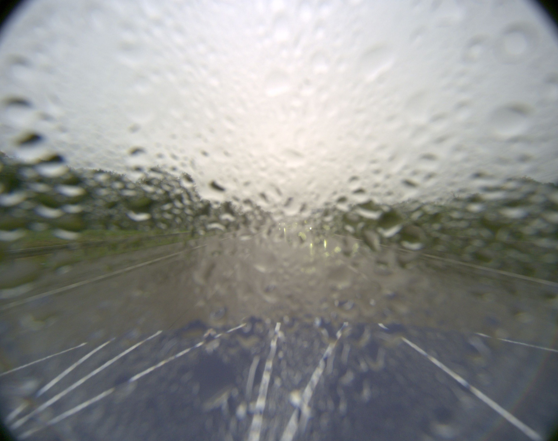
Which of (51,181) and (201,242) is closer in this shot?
(201,242)

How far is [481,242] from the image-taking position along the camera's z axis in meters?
6.98

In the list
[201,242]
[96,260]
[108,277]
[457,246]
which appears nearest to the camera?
[108,277]

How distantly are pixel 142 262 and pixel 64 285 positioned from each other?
297cm

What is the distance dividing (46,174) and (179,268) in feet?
230

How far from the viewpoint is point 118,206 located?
5772 cm

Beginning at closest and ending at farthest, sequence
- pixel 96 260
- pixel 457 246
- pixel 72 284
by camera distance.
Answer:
pixel 72 284 → pixel 457 246 → pixel 96 260

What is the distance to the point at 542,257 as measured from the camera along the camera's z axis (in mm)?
5232

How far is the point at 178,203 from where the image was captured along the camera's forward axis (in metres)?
46.2

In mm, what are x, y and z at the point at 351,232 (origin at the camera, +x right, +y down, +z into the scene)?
(7005, 1145, 19110)

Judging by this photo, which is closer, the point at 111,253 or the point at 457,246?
the point at 457,246

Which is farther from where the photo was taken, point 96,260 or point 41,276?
point 96,260

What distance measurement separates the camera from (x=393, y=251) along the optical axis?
12018 mm

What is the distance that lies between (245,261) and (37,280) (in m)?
6.76

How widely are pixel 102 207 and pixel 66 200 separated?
1282 cm

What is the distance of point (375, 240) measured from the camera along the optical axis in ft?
46.8

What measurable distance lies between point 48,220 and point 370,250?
72993 millimetres

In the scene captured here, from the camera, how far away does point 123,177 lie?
59.5 m

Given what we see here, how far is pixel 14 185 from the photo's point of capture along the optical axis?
35.5 m

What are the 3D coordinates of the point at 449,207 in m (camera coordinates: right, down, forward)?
(9.43, -0.70, 10.96)

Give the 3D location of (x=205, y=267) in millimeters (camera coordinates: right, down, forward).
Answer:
(-2807, 1799, 7561)

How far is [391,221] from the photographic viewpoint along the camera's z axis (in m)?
15.5

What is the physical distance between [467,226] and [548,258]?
192 inches
